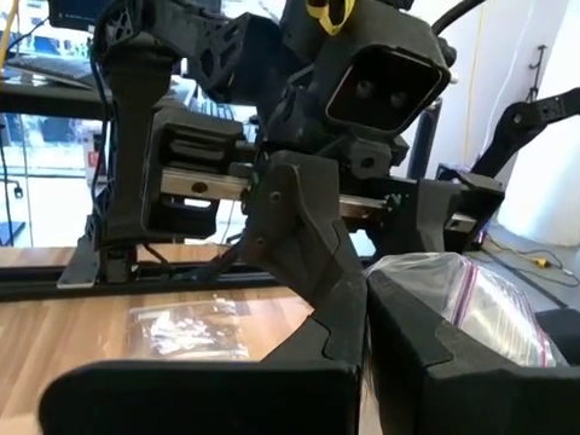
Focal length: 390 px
From where the picture was taken, the bag near x=483, y=301 is about 9 centimeters away.
The distance from the camera to pixel x=354, y=303 is 8 centimeters.
Ranking pixel x=236, y=27 and pixel x=261, y=352 by depth, the farther comes out as pixel x=261, y=352.
Along the camera's viewing axis, pixel x=428, y=121 is 270 centimeters out.
Between pixel x=496, y=284 and pixel x=334, y=206, the nearer to the camera turns out to be pixel x=496, y=284.
Pixel x=261, y=352 and the bag near x=483, y=301 sit about 52 centimeters from each other.
